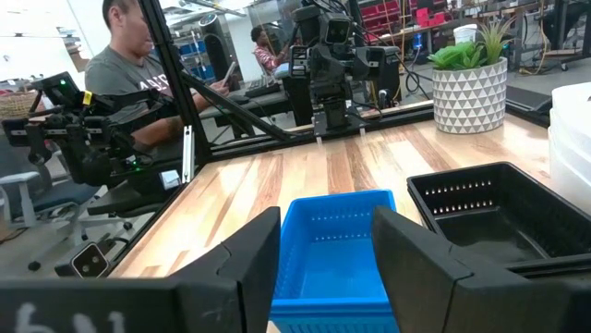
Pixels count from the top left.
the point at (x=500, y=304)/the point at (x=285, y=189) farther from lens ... The point at (x=285, y=189).
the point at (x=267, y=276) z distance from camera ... 0.083 metres.
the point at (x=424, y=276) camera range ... 0.070 metres.
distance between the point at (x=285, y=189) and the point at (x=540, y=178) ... 0.373 metres.
